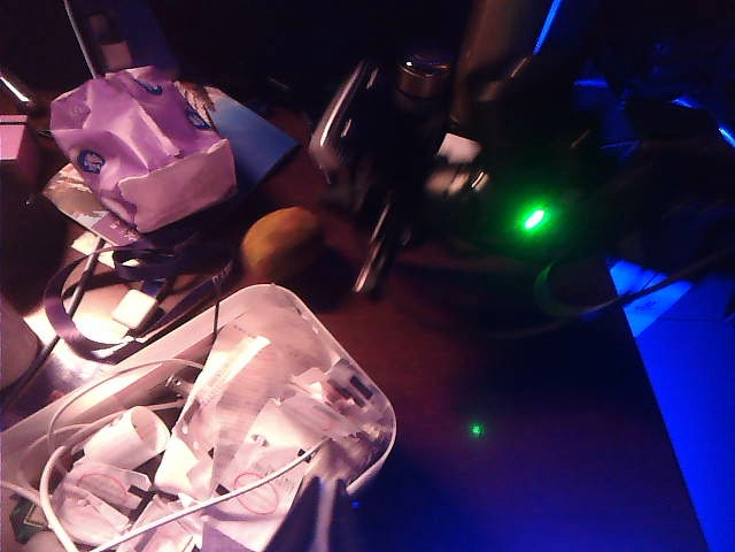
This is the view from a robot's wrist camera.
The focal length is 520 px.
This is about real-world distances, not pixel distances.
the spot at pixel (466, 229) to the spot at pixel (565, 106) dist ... 10.3 centimetres
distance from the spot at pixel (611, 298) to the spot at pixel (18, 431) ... 48.7 centimetres
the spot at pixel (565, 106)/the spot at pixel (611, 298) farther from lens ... the spot at pixel (611, 298)
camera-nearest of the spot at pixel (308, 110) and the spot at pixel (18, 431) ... the spot at pixel (18, 431)
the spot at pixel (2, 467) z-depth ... 30.6 centimetres
